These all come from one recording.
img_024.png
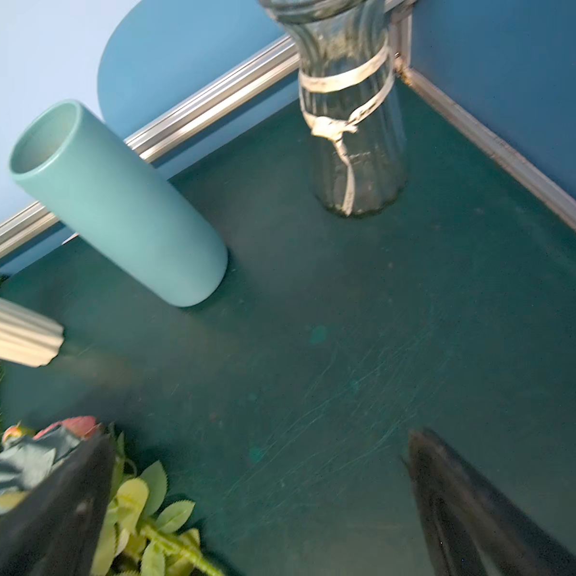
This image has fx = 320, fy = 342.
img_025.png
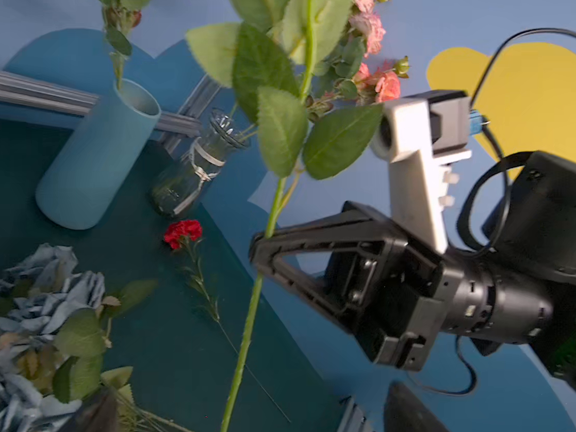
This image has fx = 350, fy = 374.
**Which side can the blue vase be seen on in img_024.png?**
Left

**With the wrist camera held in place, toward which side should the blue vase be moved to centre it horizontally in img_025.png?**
Right

